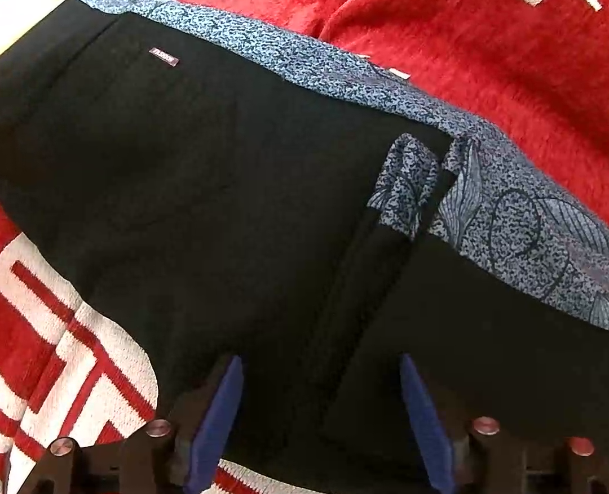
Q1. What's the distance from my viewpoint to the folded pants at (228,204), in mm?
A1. about 162 millimeters

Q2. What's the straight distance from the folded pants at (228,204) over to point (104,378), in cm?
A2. about 10.7 centimeters

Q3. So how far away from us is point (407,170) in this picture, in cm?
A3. about 15.3 centimeters

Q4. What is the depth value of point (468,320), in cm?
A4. about 13.5 centimeters

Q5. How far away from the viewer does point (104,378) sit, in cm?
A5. about 14.2 centimeters

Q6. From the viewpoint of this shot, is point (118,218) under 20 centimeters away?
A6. yes

